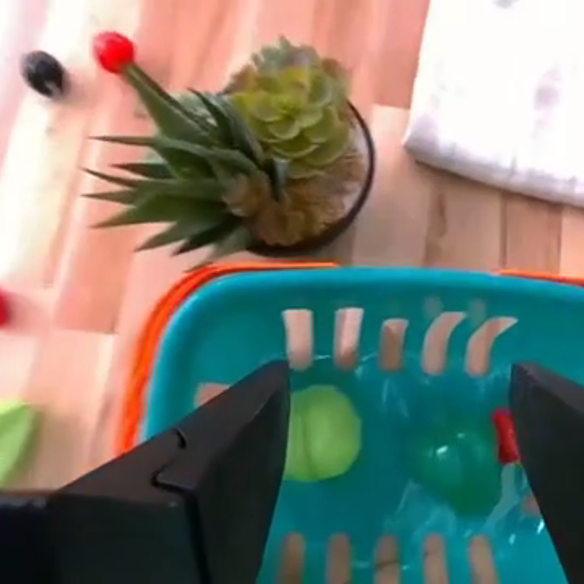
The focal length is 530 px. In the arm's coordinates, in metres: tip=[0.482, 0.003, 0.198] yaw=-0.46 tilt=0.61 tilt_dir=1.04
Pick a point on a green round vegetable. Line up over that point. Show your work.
Green round vegetable: at (323, 440)
Going straight down, the gripper lands at: (364, 417)
Offset right in the image ~ -0.023 m
Offset up in the image ~ -0.012 m
Image right, in the arm's axes = (cos(yaw), sin(yaw)) = (cos(-0.46), sin(-0.46)) = (0.896, -0.444)
Image up, in the arm's axes = (-sin(yaw), cos(yaw)) = (0.444, 0.896)
Move = offset right * image right + offset up * image up = -0.023 * (0.896, -0.444) + (-0.012) * (0.444, 0.896) = (-0.026, -0.001) m
Target = tip + move = (0.482, 0.003) + (-0.026, -0.001) = (0.456, 0.002) m
Length of the move = sqrt((-0.026)**2 + (-0.001)**2) = 0.026 m
Already lined up (within 0.02 m)? 0.026 >= 0.02, so no
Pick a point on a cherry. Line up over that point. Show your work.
Cherry: at (111, 46)
Going straight down, the gripper lands at: (364, 417)
Offset right in the image ~ -0.161 m
Offset up in the image ~ 0.227 m
Image right, in the arm's axes = (cos(yaw), sin(yaw)) = (cos(-0.46), sin(-0.46)) = (0.896, -0.444)
Image up, in the arm's axes = (-sin(yaw), cos(yaw)) = (0.444, 0.896)
Move = offset right * image right + offset up * image up = -0.161 * (0.896, -0.444) + 0.227 * (0.444, 0.896) = (-0.043, 0.275) m
Target = tip + move = (0.482, 0.003) + (-0.043, 0.275) = (0.439, 0.278) m
Length of the move = sqrt((-0.043)**2 + 0.275**2) = 0.278 m
Already lined up (within 0.02 m)? 0.278 >= 0.02, so no
